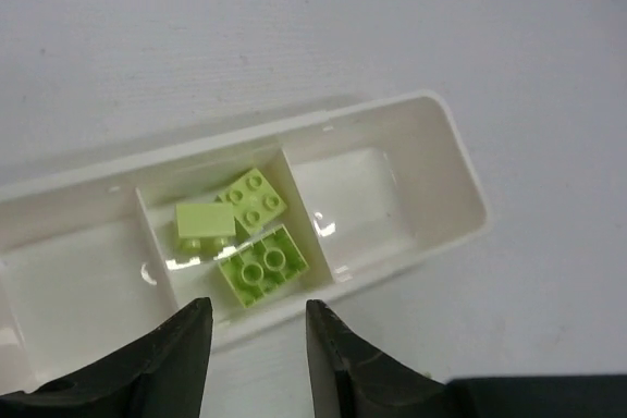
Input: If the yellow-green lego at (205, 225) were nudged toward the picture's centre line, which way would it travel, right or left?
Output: right
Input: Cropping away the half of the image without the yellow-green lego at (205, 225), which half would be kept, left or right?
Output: left
